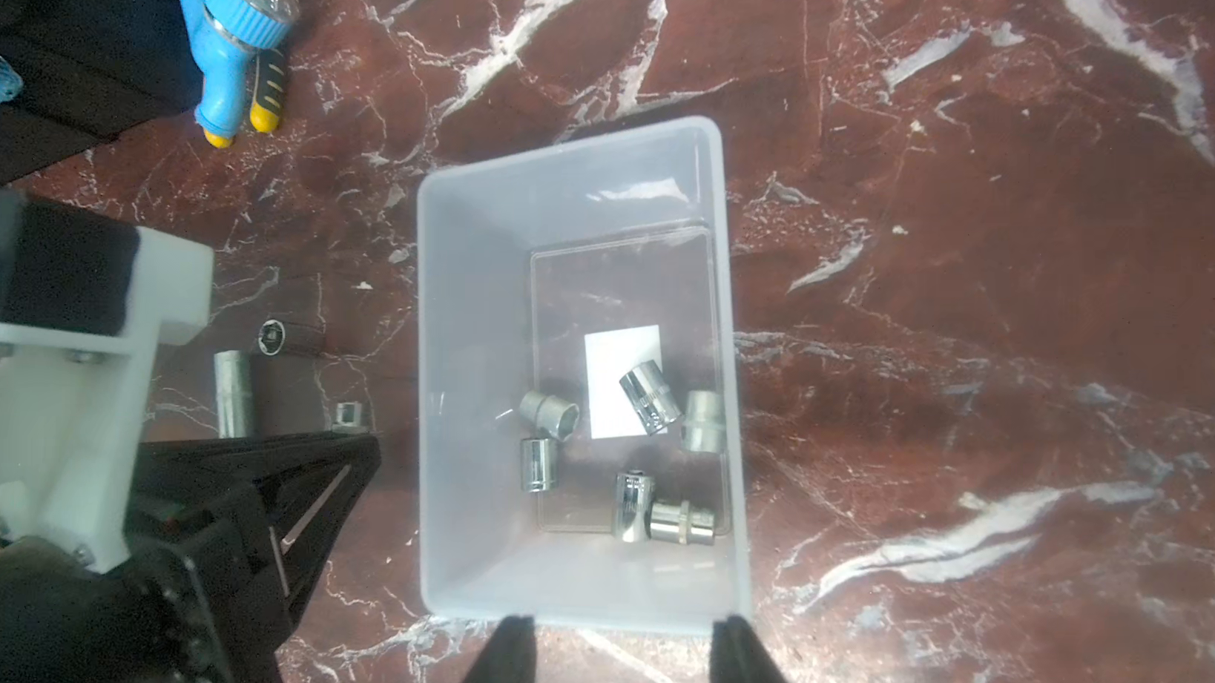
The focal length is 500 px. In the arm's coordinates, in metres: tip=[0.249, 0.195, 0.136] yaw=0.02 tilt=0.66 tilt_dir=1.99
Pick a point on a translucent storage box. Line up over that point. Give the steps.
Translucent storage box: at (574, 240)
Where the gripper would land: (699, 533)
Error right in the picture ≈ -0.059 m
Error up in the picture ≈ 0.121 m
Picture right, in the arm's axes = (cos(yaw), sin(yaw)) = (cos(0.02), sin(0.02)) = (1.000, 0.020)
Picture up, in the arm's axes = (-sin(yaw), cos(yaw)) = (-0.020, 1.000)
Move = error right × picture right + error up × picture up = -0.059 × (1.000, 0.020) + 0.121 × (-0.020, 1.000) = (-0.061, 0.120) m
Goal = tip + move = (0.249, 0.195) + (-0.061, 0.120) = (0.188, 0.315) m
Length of the move = √((-0.061)² + 0.120²) = 0.135 m
Lined up before the move (within 0.02 m)? 0.135 ≥ 0.02, so no
